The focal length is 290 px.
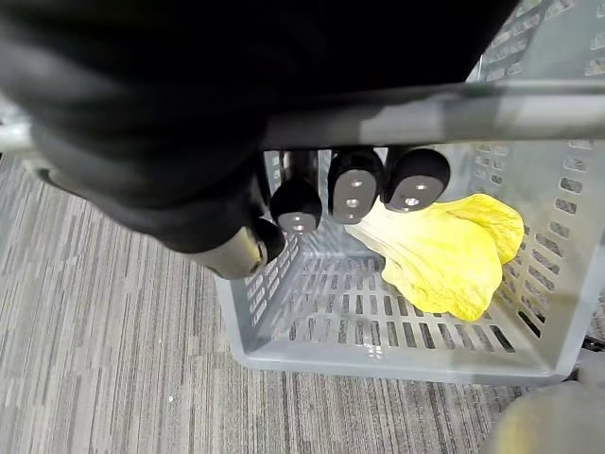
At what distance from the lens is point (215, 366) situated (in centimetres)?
77.9

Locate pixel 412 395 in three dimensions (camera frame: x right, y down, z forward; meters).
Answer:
(0.232, 0.312, 0.565)

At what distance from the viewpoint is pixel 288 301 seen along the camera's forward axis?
29.6cm

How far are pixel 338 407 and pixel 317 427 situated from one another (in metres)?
0.067

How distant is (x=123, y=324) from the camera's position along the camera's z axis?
3.160ft

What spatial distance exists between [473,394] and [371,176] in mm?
622

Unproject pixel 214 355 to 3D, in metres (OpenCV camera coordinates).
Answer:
(-0.224, 0.325, 0.792)

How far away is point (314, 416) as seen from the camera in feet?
2.071

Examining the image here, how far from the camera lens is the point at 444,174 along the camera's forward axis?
79 millimetres

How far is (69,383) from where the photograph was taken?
0.969 metres

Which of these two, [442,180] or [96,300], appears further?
[96,300]

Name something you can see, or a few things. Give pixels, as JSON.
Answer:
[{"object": "yellow leafy vegetable", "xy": [444, 255]}]

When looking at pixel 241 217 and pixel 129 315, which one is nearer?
pixel 241 217

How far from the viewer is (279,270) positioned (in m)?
0.321

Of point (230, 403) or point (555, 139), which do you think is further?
point (230, 403)

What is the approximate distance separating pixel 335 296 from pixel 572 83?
0.251 metres

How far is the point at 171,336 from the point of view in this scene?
873 millimetres

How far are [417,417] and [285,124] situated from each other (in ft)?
2.135
